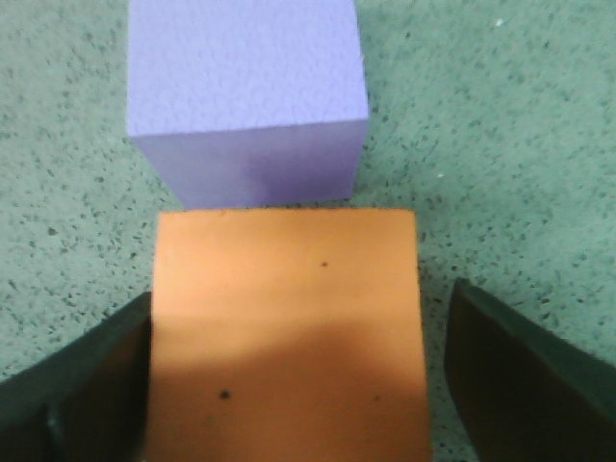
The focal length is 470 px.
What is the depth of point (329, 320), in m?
0.101
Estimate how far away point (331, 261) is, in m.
0.104
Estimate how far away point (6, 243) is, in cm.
17.0
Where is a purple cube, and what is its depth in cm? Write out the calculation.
Pixel: (248, 111)
Edge pixels: (128, 103), (367, 103)
Size in pixels = 367 - 128 = 239 px
Real size ≈ 6.0 cm
Distance from the camera = focal length × real size / size in pixels = 470 × 6.0 / 239 = 11.8 cm
